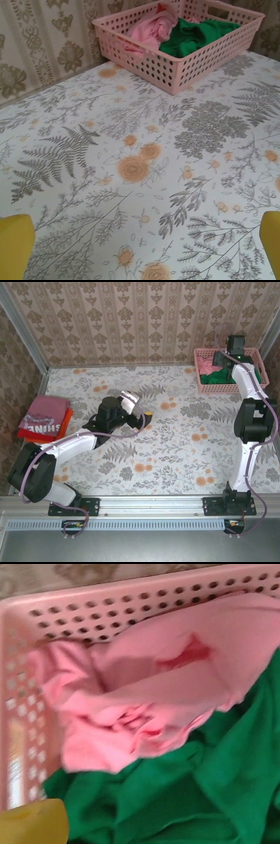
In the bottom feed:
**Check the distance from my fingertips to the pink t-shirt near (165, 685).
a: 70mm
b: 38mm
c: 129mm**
c

